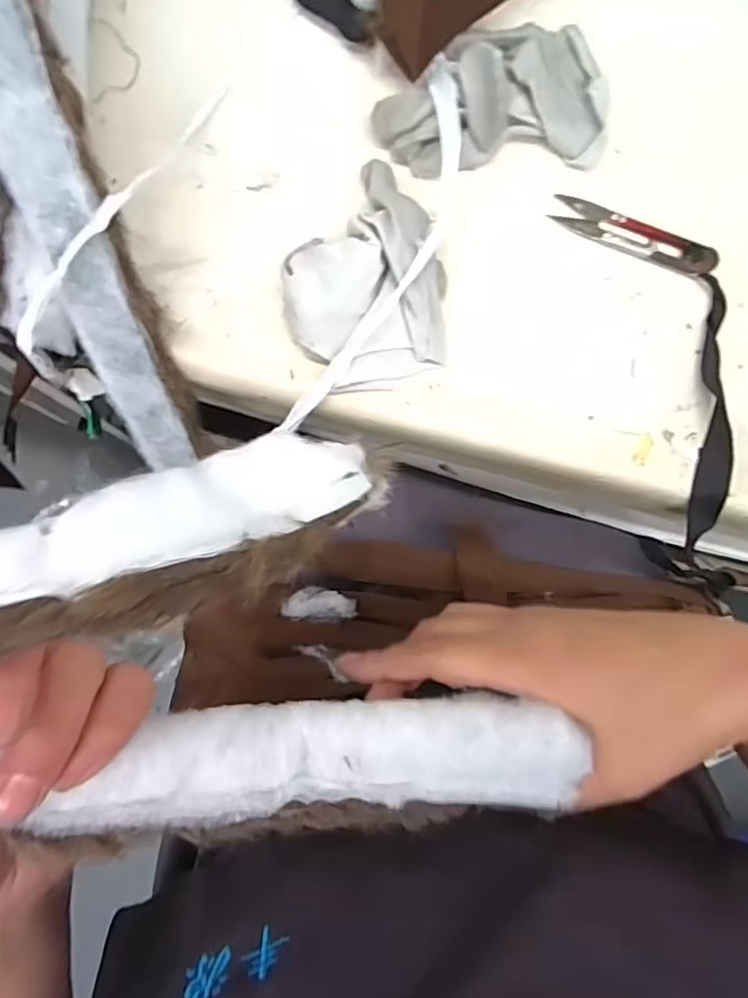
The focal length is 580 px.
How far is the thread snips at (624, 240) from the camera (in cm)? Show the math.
Edges: (554, 197), (719, 259)
Actual size: about 10.3 cm
Apparent size = sqrt((719 - 554)^2 + (259 - 197)^2) = 176 px
Distance = focal length * actual size / apparent size = 580 * 10.3 / 176 = 33.9 cm
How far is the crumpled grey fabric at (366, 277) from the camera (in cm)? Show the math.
Edges: (372, 159), (371, 389)
Actual size: about 12.4 cm
Apparent size = sqrt((372 - 371)^2 + (389 - 159)^2) = 230 px
Distance = focal length * actual size / apparent size = 580 * 12.4 / 230 = 31.3 cm
